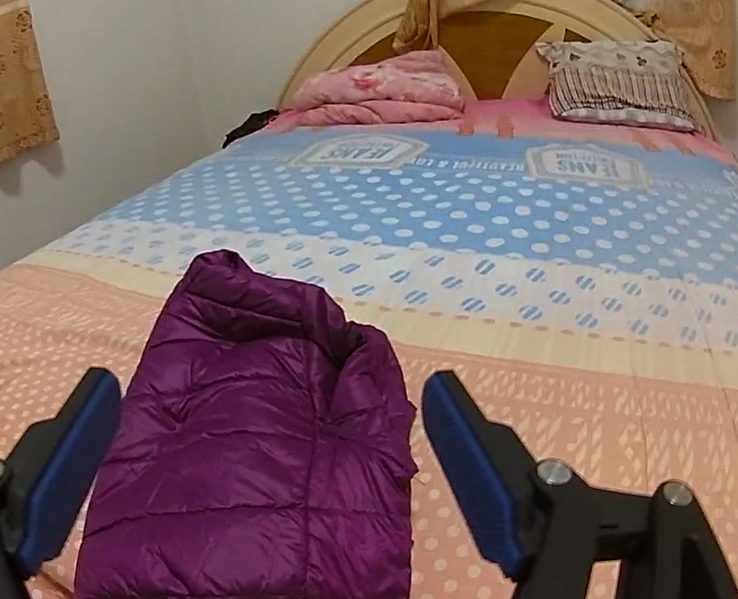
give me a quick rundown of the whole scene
The gripper is facing a bed with a colorful patterned bedspread, and a folded purple quilted jacket lies on it between the two fingers. At the far end there's a folded pink blanket and a striped pillow in front of a curved headboard. White walls and patterned curtains are visible behind.
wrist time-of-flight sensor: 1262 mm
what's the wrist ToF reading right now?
1262 mm
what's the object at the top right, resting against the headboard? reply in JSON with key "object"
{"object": "pillow"}
which one is more distant the bedspread seen at [631, 419] or the purple quilted jacket seen at [250, 466]
the bedspread
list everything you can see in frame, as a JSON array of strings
["bed", "patterned bedspread", "folded purple quilted jacket", "folded pink blanket", "striped pillow", "curved headboard", "patterned curtains", "black cloth-like item", "white wall", "gripper fingers"]
